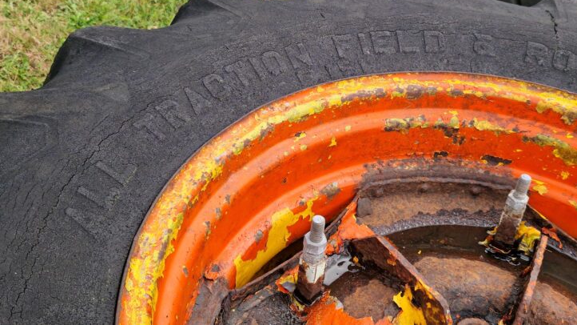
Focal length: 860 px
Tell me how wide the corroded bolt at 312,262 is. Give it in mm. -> 25 millimetres.
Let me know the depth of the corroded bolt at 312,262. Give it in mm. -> 834 millimetres.
